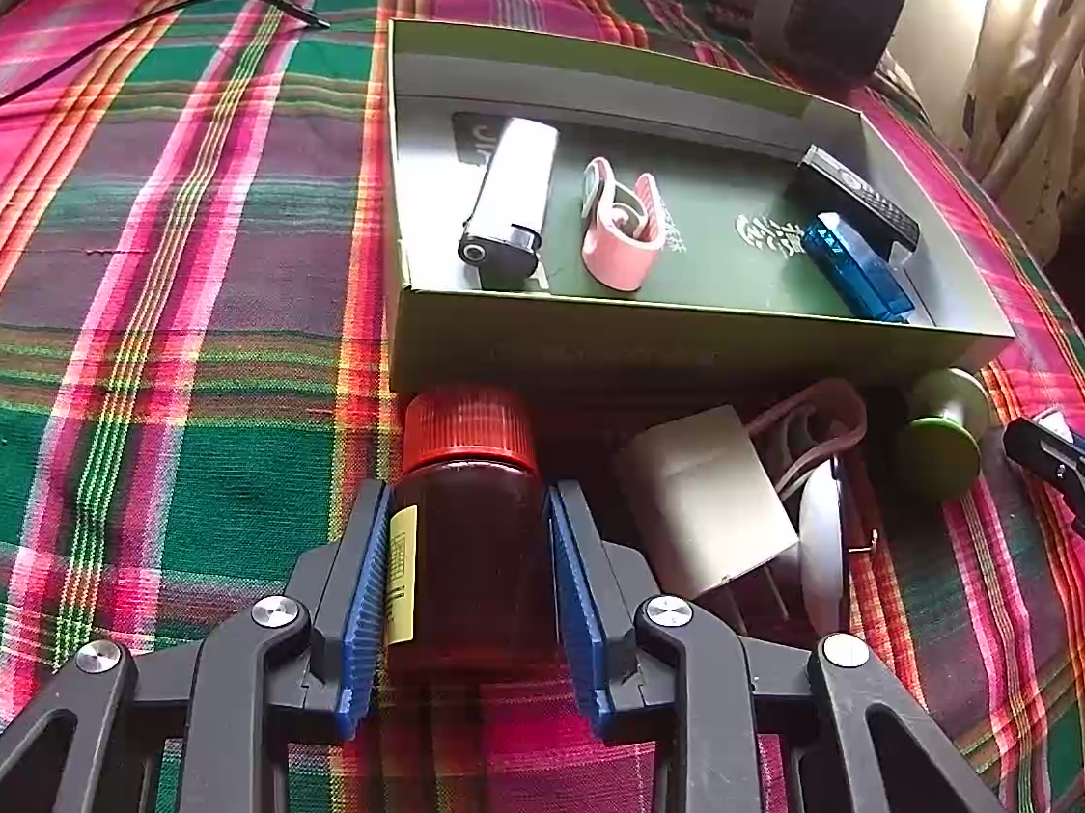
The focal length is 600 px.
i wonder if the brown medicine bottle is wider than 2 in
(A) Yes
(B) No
(B) No
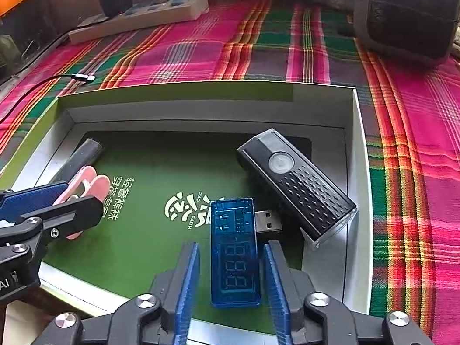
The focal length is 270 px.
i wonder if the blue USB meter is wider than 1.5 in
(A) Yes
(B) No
(B) No
